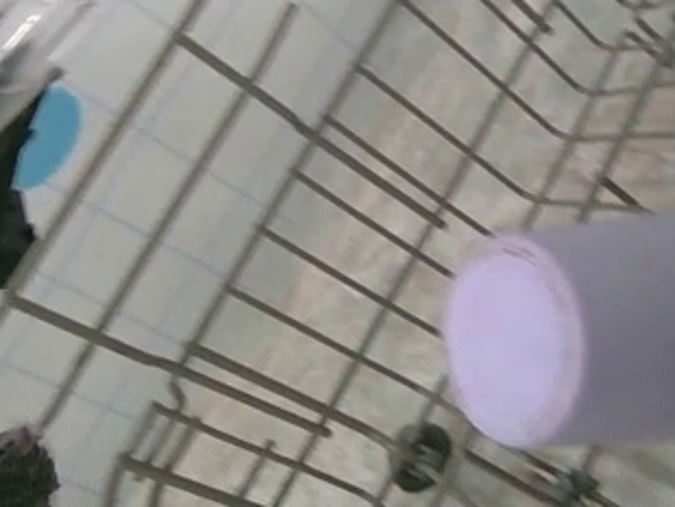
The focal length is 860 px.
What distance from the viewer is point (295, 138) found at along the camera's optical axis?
78.3cm

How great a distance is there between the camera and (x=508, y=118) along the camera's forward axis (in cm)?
56.0

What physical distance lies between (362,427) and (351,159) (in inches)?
5.40

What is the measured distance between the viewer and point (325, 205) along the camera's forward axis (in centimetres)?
69.0

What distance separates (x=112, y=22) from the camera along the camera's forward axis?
0.686m

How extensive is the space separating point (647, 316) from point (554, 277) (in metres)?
0.030

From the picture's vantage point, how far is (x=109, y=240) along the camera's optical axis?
718mm

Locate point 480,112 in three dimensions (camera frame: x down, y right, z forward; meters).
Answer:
(-0.100, 0.101, 0.589)

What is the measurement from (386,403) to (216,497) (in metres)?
0.141

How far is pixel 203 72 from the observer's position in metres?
0.729

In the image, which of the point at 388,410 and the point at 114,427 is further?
the point at 114,427

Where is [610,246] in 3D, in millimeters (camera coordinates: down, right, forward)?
(-2, 79, 242)

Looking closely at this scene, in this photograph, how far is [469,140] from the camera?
58.5 cm

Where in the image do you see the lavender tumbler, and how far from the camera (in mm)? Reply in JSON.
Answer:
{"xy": [656, 327], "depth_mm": 231}

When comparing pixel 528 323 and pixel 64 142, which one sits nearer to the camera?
pixel 528 323

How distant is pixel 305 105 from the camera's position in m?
0.782

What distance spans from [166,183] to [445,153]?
0.255 metres

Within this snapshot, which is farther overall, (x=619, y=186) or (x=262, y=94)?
(x=619, y=186)
